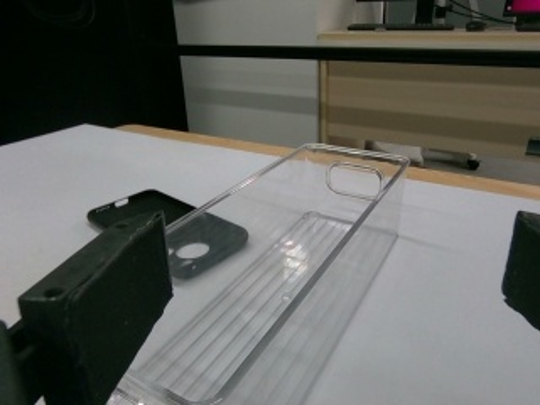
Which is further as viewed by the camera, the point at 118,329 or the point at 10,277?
the point at 10,277

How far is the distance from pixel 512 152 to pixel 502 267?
123.6 centimetres

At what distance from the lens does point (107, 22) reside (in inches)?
61.36

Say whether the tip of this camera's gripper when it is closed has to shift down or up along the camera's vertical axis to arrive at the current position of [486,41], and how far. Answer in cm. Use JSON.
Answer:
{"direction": "up", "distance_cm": 54.2}

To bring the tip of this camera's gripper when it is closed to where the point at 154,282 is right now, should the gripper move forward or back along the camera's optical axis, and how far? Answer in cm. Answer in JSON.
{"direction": "back", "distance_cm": 2.6}

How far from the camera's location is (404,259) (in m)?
0.294

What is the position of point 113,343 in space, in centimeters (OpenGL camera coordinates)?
(-2.8, -2.6, -7.0)

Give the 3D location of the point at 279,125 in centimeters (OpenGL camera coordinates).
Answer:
(4.6, 35.9, -171.9)

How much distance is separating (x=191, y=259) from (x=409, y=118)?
1378 mm

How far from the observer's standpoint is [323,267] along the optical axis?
17.4 cm

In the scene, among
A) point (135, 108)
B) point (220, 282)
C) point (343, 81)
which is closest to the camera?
point (220, 282)

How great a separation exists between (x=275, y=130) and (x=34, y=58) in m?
0.964

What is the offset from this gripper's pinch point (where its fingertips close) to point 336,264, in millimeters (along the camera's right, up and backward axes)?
(16, -26, -78)

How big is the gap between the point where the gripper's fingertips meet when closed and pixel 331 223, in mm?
236

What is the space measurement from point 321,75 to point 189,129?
2.694 ft

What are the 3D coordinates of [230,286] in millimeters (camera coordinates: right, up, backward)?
(-29, -62, -275)

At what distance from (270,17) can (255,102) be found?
375mm

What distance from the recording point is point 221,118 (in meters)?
1.877

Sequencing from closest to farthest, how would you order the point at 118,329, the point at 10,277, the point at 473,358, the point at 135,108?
the point at 118,329 < the point at 473,358 < the point at 10,277 < the point at 135,108

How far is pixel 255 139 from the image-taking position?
182.0cm

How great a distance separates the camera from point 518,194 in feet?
1.383

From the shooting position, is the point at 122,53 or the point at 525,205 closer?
the point at 525,205

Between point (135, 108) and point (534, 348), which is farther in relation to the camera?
point (135, 108)

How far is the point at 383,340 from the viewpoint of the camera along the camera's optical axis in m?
0.221

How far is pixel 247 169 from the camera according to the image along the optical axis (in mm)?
493

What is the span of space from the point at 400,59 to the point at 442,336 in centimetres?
99.6

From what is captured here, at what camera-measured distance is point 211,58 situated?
176.9 cm
